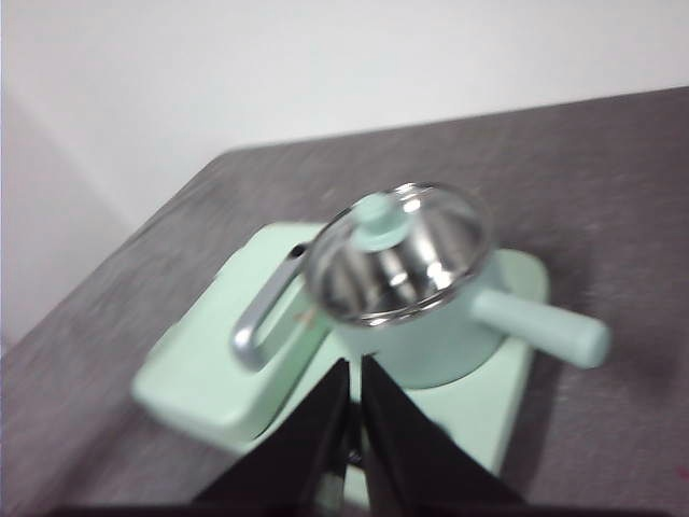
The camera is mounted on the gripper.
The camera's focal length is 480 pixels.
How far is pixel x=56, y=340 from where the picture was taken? 0.772 meters or so.
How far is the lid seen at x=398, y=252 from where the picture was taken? 0.390 meters or so.
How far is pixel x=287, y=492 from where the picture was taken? 0.068 meters or so.
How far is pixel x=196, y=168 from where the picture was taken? 1.203 meters or so.
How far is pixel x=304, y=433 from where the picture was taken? 0.084 meters or so.
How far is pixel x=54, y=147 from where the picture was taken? 1.343 meters or so.
